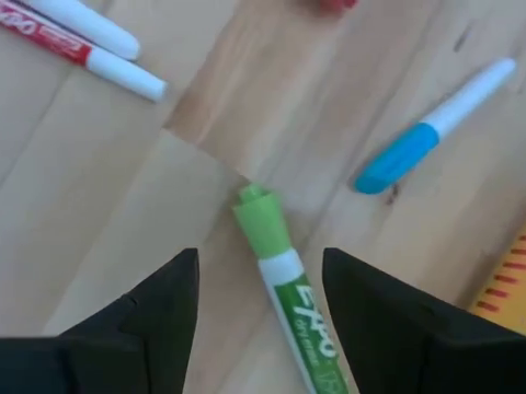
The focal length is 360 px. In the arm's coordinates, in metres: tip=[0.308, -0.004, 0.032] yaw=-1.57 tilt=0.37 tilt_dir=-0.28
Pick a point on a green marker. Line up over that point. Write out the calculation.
Green marker: pixel (283, 275)
Spot straight below the gripper: (244, 244)
Gap right in the image ≈ 0.015 m
Gap up in the image ≈ -0.011 m
Image right, in the arm's axes = (cos(yaw), sin(yaw)) = (cos(-1.57), sin(-1.57)) = (0.001, -1.000)
Image up, in the arm's axes = (-sin(yaw), cos(yaw)) = (1.000, 0.001)
Move = gap right × image right + gap up × image up = 0.015 × (0.001, -1.000) + (-0.011) × (1.000, 0.001) = (-0.011, -0.015) m
Target = tip + move = (0.308, -0.004) + (-0.011, -0.015) = (0.297, -0.019) m
Length of the move = √((-0.011)² + (-0.015)²) = 0.019 m
Lined up to begin with (within 0.02 m)? 0.019 < 0.02, so yes
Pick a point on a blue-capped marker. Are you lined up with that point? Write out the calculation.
Blue-capped marker: pixel (429, 126)
Spot straight below the gripper: (244, 244)
Gap right in the image ≈ 0.078 m
Gap up in the image ≈ 0.050 m
Image right, in the arm's axes = (cos(yaw), sin(yaw)) = (cos(-1.57), sin(-1.57)) = (0.001, -1.000)
Image up, in the arm's axes = (-sin(yaw), cos(yaw)) = (1.000, 0.001)
Move = gap right × image right + gap up × image up = 0.078 × (0.001, -1.000) + 0.050 × (1.000, 0.001) = (0.050, -0.078) m
Target = tip + move = (0.308, -0.004) + (0.050, -0.078) = (0.358, -0.082) m
Length of the move = √(0.050² + (-0.078)²) = 0.093 m
Lined up (within 0.02 m)? 0.093 ≥ 0.02, so no
